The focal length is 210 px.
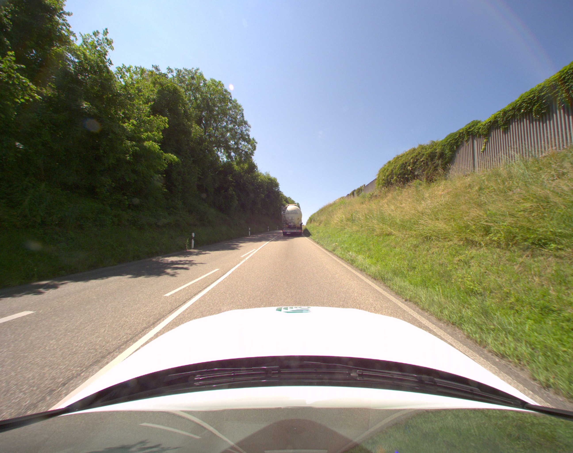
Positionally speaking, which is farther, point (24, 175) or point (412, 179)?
point (412, 179)

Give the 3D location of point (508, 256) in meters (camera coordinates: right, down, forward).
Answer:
(4.83, 0.67, 4.76)

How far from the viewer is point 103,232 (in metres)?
9.73

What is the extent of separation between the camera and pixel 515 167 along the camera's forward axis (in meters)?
8.67

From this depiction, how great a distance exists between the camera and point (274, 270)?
7.33 meters

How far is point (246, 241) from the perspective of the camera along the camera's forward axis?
19548mm

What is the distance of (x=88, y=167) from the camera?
10.6 m

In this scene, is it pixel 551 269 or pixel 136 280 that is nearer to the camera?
pixel 551 269

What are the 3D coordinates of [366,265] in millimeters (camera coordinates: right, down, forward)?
(2613, 1354, 7362)

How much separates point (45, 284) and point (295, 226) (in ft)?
72.0

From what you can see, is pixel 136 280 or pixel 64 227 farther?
pixel 64 227

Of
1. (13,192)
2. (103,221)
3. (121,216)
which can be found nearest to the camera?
(13,192)

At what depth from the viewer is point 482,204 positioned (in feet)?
19.7

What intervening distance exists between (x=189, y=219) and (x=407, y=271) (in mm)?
15761

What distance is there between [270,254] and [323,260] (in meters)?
2.97

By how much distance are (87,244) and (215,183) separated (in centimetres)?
2248

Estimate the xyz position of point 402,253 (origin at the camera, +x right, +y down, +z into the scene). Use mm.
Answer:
(4143, 1047, 7952)

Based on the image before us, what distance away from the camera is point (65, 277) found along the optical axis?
639cm

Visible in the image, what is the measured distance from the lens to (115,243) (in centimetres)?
973

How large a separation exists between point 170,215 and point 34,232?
28.3 feet

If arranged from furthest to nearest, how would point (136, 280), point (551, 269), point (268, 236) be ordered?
point (268, 236) > point (136, 280) > point (551, 269)

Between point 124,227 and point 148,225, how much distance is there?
5.45 feet

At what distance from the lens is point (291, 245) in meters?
16.2
